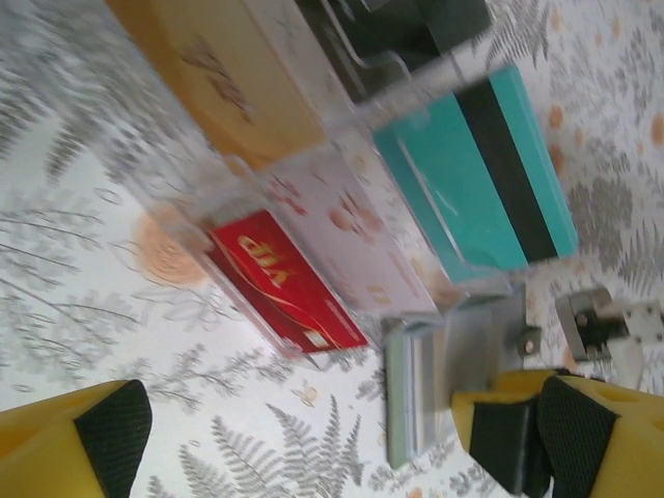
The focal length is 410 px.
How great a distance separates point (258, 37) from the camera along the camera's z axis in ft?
0.442

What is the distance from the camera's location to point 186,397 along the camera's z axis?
0.649 feet

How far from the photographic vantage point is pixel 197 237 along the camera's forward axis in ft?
0.639

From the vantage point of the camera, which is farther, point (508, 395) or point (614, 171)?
point (614, 171)

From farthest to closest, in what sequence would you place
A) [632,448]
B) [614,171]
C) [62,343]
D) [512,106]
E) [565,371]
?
1. [614,171]
2. [565,371]
3. [62,343]
4. [512,106]
5. [632,448]

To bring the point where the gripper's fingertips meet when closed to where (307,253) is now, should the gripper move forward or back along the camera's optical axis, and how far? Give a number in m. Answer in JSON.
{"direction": "forward", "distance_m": 0.095}

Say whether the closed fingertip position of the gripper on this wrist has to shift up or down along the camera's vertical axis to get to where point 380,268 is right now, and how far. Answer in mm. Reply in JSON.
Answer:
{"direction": "up", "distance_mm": 26}

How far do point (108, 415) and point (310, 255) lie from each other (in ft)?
0.391

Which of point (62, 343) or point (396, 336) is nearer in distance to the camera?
point (62, 343)

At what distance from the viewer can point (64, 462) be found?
6.7cm

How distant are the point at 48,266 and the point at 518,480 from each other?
27.3cm

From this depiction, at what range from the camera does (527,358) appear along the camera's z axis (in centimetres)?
36.1

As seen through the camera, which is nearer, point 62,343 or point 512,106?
point 512,106

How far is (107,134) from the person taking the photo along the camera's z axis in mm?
170

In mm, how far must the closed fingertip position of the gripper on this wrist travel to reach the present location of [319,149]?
95

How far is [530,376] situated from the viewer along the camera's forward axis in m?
0.295

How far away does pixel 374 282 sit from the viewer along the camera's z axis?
0.189m

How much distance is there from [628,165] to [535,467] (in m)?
0.377

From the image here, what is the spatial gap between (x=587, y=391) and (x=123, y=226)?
177mm

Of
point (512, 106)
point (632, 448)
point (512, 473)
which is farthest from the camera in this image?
point (512, 473)

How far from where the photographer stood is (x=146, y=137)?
179mm

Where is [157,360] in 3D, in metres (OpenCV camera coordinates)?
(-0.084, 0.052, 0.189)

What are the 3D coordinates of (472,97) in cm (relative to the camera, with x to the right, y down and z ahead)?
(4.9, -5.4, 14.3)

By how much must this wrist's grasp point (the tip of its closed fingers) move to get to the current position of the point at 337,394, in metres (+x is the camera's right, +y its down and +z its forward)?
(0.000, 0.055, 0.156)

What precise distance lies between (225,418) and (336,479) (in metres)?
0.093

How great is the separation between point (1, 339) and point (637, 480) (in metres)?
0.201

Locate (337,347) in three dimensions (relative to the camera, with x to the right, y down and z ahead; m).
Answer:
(0.001, 0.049, 0.204)
